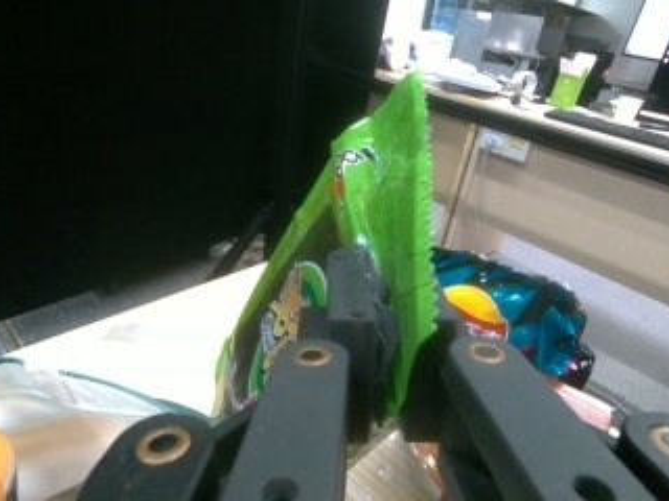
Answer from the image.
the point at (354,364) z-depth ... 7.9 cm
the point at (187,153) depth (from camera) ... 136.8 cm
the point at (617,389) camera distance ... 149.7 cm
